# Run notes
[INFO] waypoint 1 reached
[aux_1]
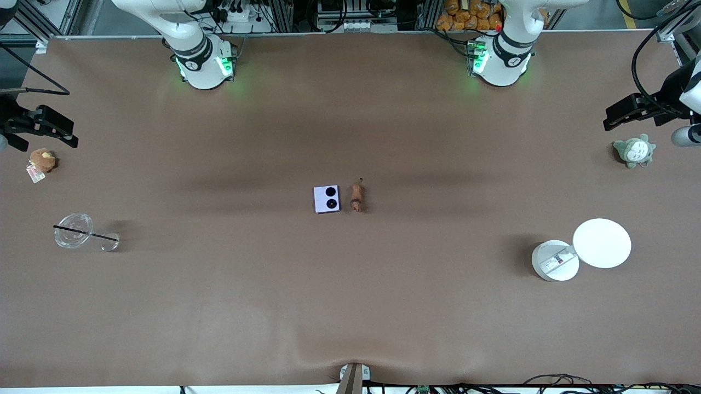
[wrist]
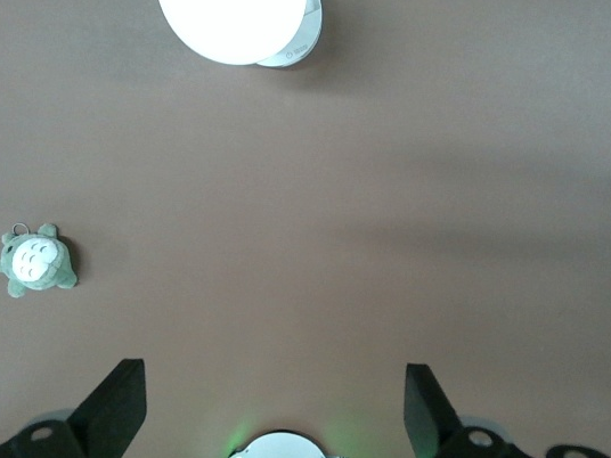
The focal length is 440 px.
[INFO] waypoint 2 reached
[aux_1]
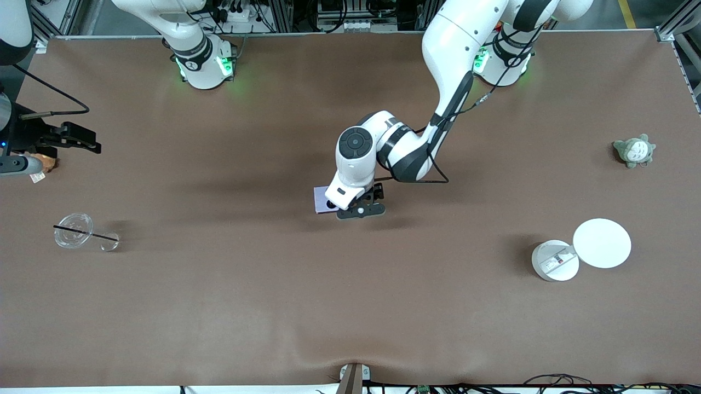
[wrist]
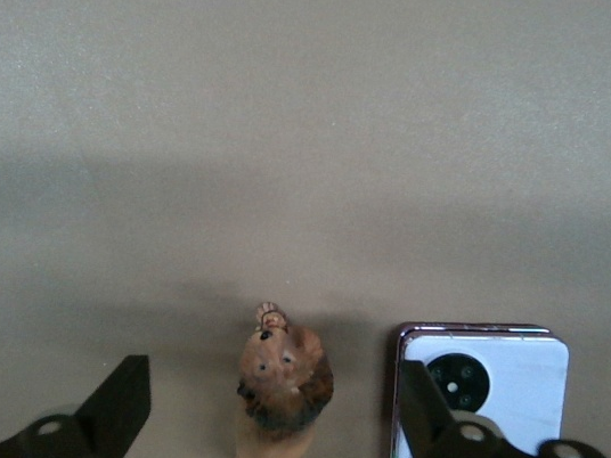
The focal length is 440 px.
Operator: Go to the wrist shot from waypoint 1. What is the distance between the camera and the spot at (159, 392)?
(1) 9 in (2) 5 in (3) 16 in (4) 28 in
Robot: (4) 28 in
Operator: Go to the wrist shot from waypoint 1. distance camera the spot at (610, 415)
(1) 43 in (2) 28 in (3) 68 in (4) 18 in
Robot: (2) 28 in
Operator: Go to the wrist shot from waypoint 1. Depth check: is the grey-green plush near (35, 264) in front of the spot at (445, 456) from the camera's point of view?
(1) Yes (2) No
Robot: (2) No
